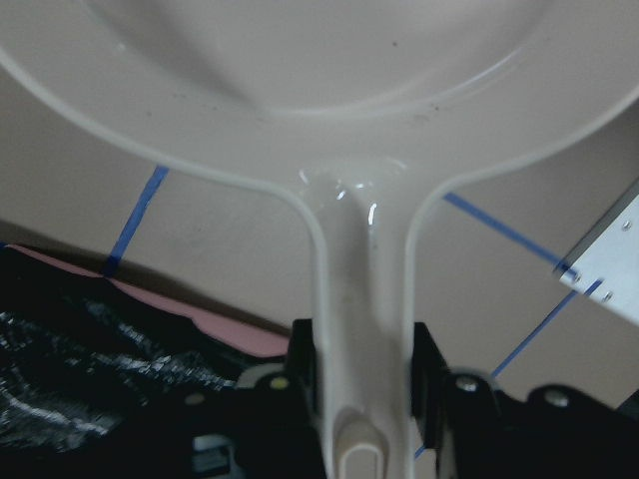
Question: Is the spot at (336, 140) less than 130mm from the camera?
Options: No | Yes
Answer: No

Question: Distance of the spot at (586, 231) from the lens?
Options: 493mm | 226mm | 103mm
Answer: 493mm

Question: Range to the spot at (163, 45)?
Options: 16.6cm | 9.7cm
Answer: 16.6cm

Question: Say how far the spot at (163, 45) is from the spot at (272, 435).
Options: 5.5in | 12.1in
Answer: 5.5in

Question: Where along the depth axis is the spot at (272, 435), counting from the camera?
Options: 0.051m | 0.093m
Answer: 0.093m

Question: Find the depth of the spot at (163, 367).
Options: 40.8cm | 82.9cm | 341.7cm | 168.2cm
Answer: 40.8cm

